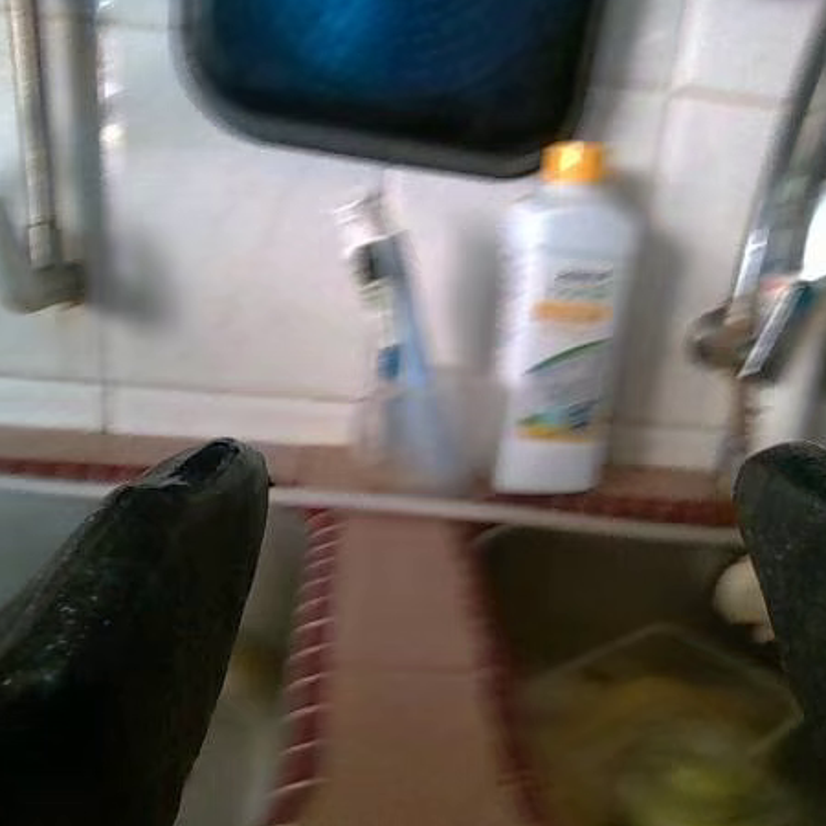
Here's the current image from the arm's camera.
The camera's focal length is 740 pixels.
Is the white detergent bottle small enough across to fit a 20 cm opening? yep
If I'm looking through this camera, how far away is the white detergent bottle (centimeters)? A rough figure will do. 46 cm
